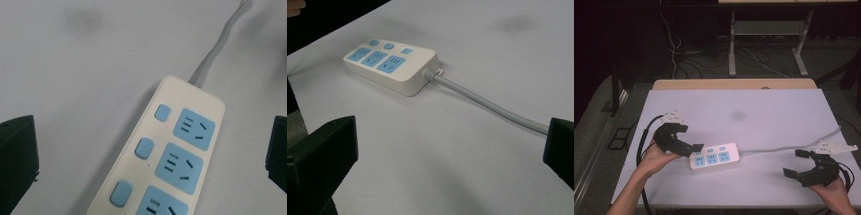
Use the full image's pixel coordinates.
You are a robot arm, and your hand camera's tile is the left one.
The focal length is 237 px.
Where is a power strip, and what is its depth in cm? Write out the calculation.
Pixel: (161, 167)
Endpoints: (123, 150), (200, 188)
Apparent size = sqrt((200 - 123)^2 + (188 - 150)^2) = 86 px
Actual size ≈ 6.9 cm
Distance from the camera = focal length * actual size / apparent size = 237 * 6.9 / 86 = 19.0 cm
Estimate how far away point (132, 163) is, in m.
0.190
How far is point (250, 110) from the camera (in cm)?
28.2
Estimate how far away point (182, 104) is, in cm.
23.1
